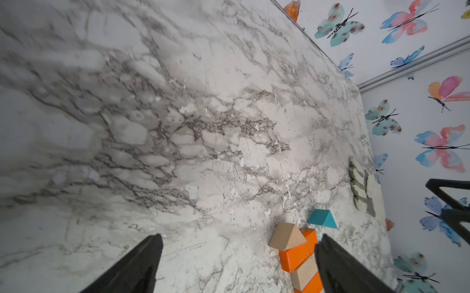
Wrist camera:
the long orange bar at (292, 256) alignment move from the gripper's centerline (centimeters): right: 8, then down: 15
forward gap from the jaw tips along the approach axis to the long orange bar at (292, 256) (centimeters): 8
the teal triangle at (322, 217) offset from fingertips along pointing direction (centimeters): 15
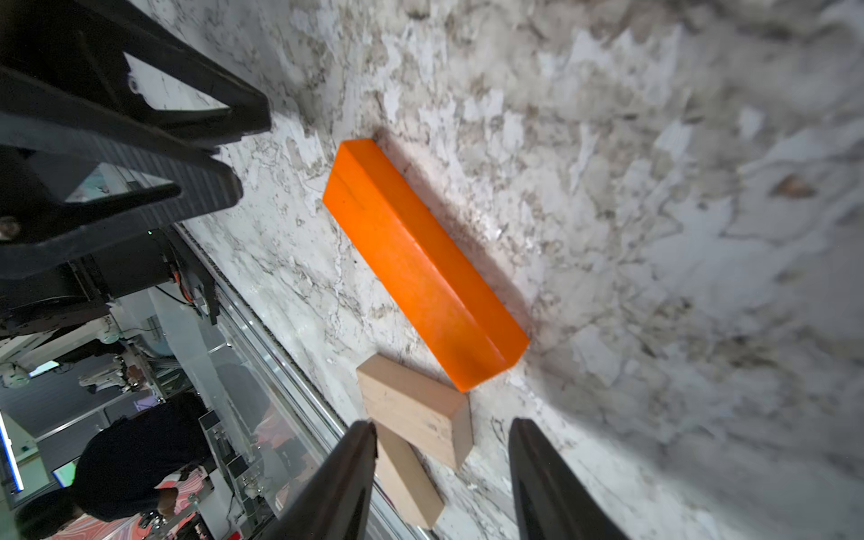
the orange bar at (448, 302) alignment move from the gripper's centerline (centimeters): right: 0, then up: 4
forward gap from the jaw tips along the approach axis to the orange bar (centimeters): 2
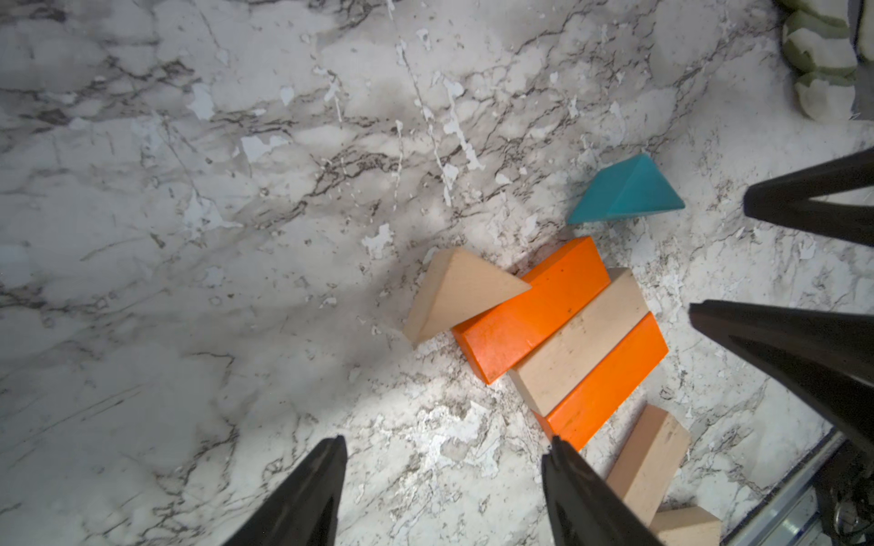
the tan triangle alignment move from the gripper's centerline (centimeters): right: 1, then up: 3
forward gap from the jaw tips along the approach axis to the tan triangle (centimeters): 5
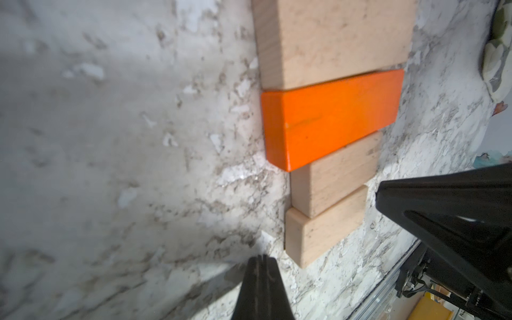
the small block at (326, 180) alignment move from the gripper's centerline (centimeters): right: 3, then up: 4
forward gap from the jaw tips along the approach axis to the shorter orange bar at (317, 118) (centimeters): 1
